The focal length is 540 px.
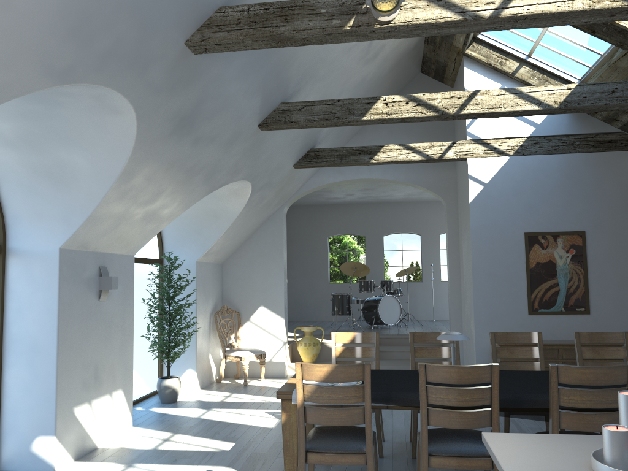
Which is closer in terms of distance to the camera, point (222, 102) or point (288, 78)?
point (222, 102)

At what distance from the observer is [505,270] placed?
6.99 m

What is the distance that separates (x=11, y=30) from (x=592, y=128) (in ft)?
21.9

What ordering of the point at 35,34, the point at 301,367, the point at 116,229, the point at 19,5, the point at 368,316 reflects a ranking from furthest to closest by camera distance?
the point at 368,316
the point at 116,229
the point at 301,367
the point at 35,34
the point at 19,5

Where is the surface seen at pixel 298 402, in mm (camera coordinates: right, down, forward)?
(-96, 1029, 3348)

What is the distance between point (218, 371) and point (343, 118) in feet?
15.8

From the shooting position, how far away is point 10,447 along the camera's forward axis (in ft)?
14.6

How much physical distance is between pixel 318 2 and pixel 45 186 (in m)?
2.66

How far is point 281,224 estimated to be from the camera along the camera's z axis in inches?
345

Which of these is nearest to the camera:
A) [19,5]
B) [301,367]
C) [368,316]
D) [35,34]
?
[19,5]

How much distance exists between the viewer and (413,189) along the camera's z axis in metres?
11.7

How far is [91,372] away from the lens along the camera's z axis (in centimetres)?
496

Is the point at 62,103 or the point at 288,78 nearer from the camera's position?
the point at 62,103

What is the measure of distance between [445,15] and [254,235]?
19.3ft

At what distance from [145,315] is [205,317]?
1.00 meters

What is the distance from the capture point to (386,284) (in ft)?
38.0

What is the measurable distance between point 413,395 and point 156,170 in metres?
2.82

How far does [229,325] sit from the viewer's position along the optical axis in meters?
8.75

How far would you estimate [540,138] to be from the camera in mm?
7077

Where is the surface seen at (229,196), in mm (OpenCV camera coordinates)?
(-1124, -515, 7196)

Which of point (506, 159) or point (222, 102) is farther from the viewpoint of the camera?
point (506, 159)

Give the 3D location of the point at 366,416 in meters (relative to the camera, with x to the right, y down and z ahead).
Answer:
(0.32, 1.09, 3.29)

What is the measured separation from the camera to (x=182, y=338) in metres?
7.64
